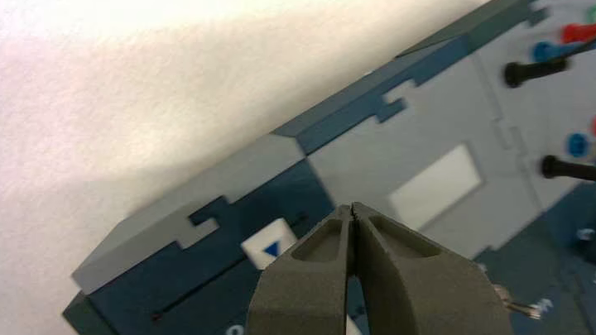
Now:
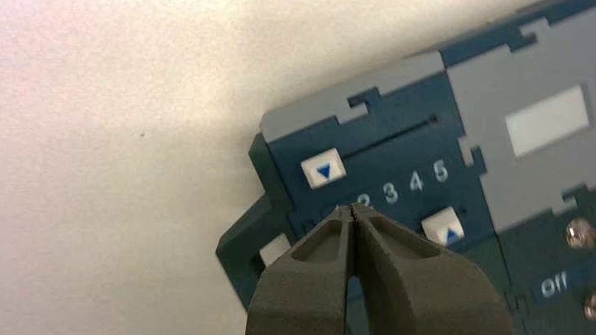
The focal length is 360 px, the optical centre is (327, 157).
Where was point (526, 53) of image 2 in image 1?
[397, 121]
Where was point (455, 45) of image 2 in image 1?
[314, 126]
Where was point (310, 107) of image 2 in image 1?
[139, 238]
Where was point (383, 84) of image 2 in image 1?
[231, 192]
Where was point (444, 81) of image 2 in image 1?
[307, 171]
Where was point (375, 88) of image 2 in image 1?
[221, 199]
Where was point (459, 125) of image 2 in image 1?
hidden
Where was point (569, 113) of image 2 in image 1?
[457, 175]
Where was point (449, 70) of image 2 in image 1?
[310, 157]
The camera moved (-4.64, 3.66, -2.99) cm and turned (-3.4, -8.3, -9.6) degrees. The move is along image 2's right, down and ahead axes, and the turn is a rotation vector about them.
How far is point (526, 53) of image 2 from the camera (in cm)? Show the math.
In image 1: (397, 121)
Lens distortion: small
Without the rotation = (397, 121) rotated by (3.4, 8.3, 9.6) degrees = (461, 115)
Shift in x = 461 − 526 = -65 px
Pixels from centre = 461 − 327 = 134 px
Depth = (focal length × move right − pixels from centre × move ahead) ÷ shift = (360 × (-4.64) − 134 × (-2.99)) ÷ (-65) = (-1670.4 − (-400.66)) ÷ (-65) = -1269.74 ÷ (-65) = 19.5 cm
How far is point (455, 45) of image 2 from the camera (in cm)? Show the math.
In image 1: (314, 126)
Lens distortion: small
Without the rotation = (314, 126) rotated by (3.4, 8.3, 9.6) degrees = (373, 107)
Shift in x = 373 − 455 = -82 px
Pixels from centre = 373 − 327 = 46 px
Depth = (focal length × move right − pixels from centre × move ahead) ÷ shift = (360 × (-4.64) − 46 × (-2.99)) ÷ (-82) = (-1670.4 − (-137.54)) ÷ (-82) = -1532.86 ÷ (-82) = 18.7 cm
